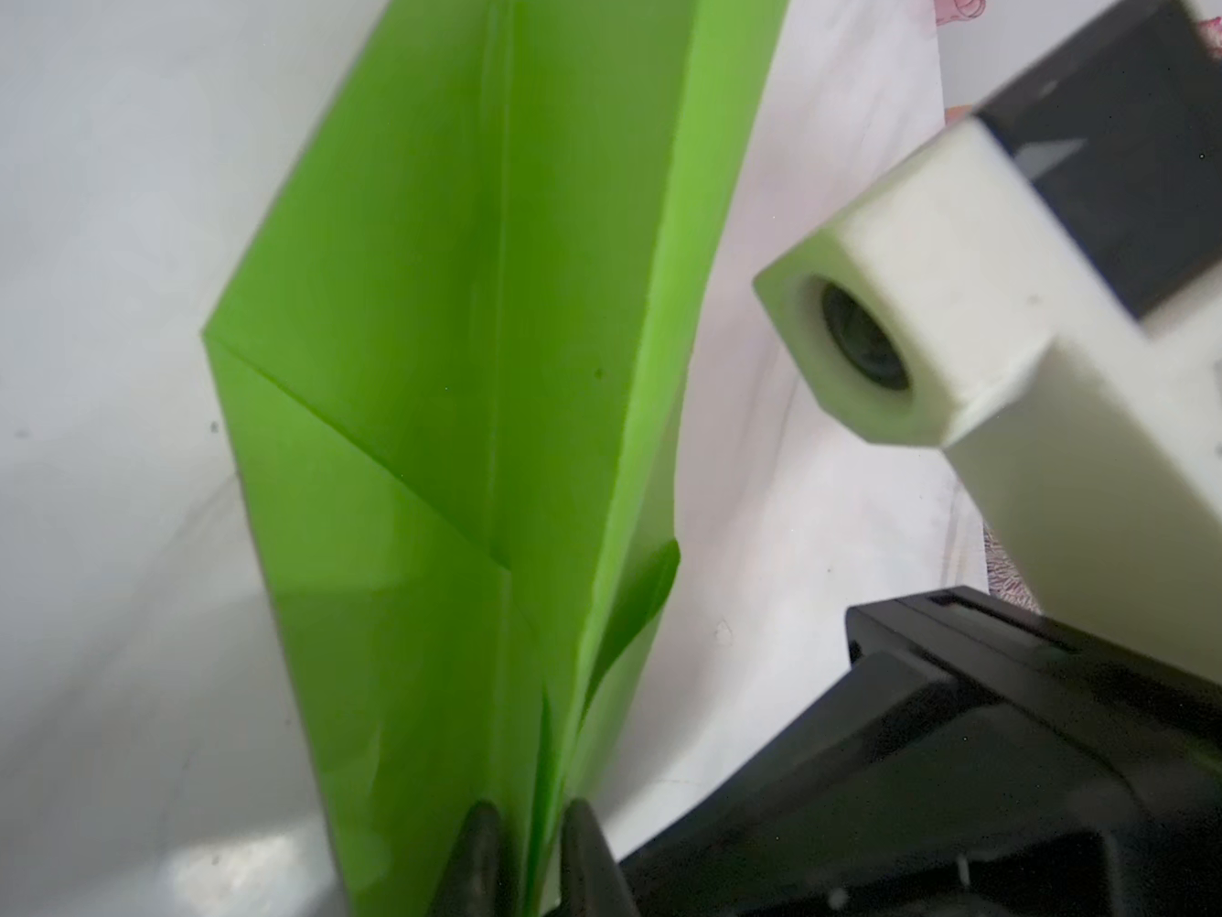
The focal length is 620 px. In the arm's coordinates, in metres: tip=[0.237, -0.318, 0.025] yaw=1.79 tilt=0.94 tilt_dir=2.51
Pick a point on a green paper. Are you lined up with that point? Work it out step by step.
Green paper: pixel (415, 253)
Going straight down, the gripper lands at: (526, 849)
Gap right in the picture ≈ -0.018 m
Gap up in the picture ≈ 0.086 m
Picture right, in the arm's axes = (cos(yaw), sin(yaw)) = (cos(1.79), sin(1.79)) = (-0.217, 0.976)
Picture up, in the arm's axes = (-sin(yaw), cos(yaw)) = (-0.976, -0.217)
Move = gap right × picture right + gap up × picture up = -0.018 × (-0.217, 0.976) + 0.086 × (-0.976, -0.217) = (-0.080, -0.036) m
Goal = tip + move = (0.237, -0.318) + (-0.080, -0.036) = (0.157, -0.354) m
Distance to move = √((-0.080)² + (-0.036)²) = 0.088 m
Lined up (within 0.02 m)? 0.088 ≥ 0.02, so no
